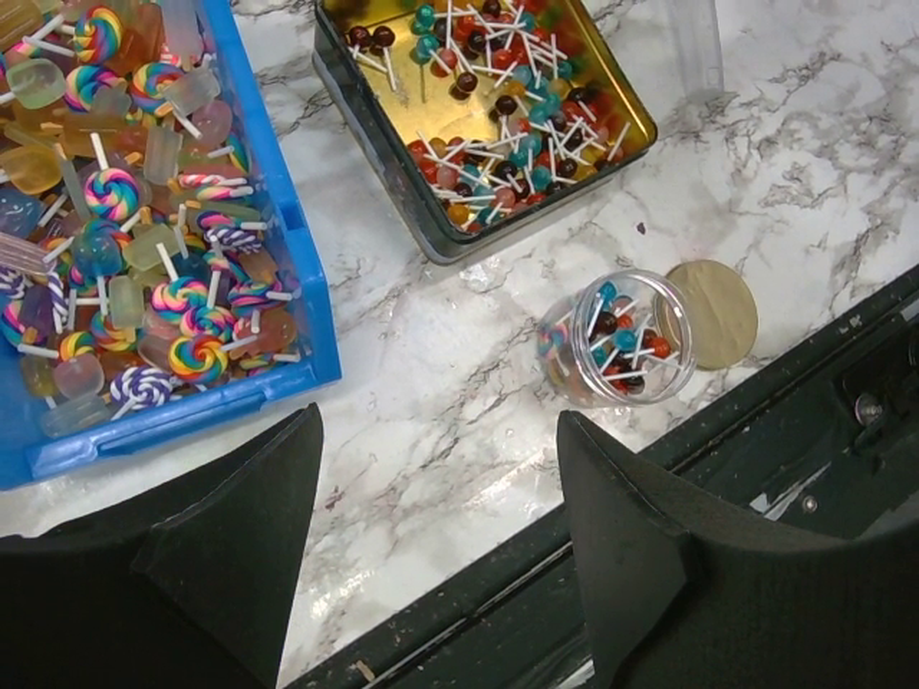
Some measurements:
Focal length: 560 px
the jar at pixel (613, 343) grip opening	10cm
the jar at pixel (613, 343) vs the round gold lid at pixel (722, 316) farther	the round gold lid
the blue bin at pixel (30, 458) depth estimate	24cm
